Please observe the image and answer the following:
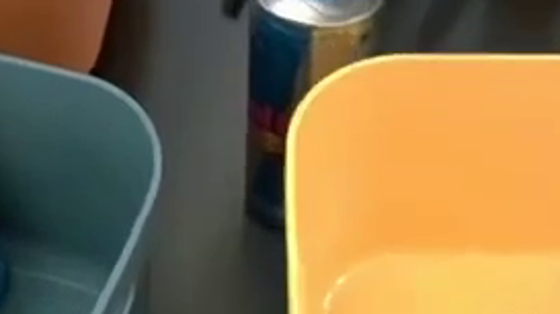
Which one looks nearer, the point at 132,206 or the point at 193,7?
the point at 132,206

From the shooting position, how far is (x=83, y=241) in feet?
1.023

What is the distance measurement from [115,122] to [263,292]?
0.414 feet

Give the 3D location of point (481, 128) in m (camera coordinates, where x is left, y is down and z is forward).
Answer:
(-0.079, -0.011, 0.276)

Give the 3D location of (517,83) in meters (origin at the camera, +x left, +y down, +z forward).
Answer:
(-0.089, -0.027, 0.263)

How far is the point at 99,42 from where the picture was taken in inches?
16.58

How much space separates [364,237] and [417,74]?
0.087 m

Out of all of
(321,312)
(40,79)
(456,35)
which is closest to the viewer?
(40,79)

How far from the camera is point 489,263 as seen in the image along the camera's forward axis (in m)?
0.333

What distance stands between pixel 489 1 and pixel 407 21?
65 millimetres

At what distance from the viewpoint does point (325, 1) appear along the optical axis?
26.7 centimetres

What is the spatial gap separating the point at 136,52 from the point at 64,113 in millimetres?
195

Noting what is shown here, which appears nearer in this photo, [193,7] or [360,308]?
[360,308]

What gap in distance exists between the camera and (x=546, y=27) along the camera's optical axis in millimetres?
479

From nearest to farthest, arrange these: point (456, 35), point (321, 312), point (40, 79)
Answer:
1. point (40, 79)
2. point (321, 312)
3. point (456, 35)

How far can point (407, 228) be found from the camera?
313 millimetres

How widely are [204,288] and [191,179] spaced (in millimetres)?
72

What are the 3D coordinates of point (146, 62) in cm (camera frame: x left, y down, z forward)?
(8.8, -6.1, 44.0)

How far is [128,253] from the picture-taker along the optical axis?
199 millimetres

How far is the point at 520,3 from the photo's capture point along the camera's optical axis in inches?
19.49

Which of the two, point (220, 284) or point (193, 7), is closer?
point (220, 284)

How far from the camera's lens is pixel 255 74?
0.954ft

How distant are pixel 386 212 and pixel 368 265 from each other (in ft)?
0.123
